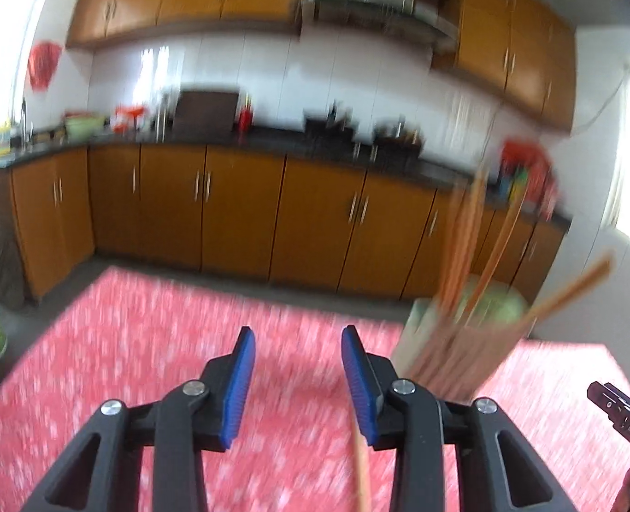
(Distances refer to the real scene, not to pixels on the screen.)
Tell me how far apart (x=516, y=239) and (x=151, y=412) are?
187.1 cm

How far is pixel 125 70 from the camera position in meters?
1.389

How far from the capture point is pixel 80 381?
205mm

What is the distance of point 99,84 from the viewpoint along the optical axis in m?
1.392

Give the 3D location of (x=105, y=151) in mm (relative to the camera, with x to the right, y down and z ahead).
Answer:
(-1109, -574, 1138)

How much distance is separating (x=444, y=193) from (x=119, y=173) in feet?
5.564

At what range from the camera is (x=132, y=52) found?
52.38 inches

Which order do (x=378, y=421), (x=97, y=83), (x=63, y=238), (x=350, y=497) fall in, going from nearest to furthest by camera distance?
1. (x=378, y=421)
2. (x=350, y=497)
3. (x=63, y=238)
4. (x=97, y=83)

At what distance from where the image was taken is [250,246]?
4.642 ft

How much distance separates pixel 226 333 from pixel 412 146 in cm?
141.6

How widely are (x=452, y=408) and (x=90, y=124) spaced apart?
2150mm

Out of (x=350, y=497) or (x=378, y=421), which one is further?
(x=350, y=497)

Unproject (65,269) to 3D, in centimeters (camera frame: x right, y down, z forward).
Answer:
(-136.1, 6.0, 110.3)

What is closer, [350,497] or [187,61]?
[350,497]

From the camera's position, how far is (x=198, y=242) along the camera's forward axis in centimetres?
139.6

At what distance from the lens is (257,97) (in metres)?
1.576

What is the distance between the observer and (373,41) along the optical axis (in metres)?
1.422

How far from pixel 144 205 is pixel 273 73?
1.119 metres

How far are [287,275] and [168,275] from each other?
67.2cm

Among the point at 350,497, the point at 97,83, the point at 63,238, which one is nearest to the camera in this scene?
the point at 350,497

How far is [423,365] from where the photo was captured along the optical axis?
0.833 feet

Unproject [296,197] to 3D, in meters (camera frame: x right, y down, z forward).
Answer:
(-0.087, -0.276, 1.310)
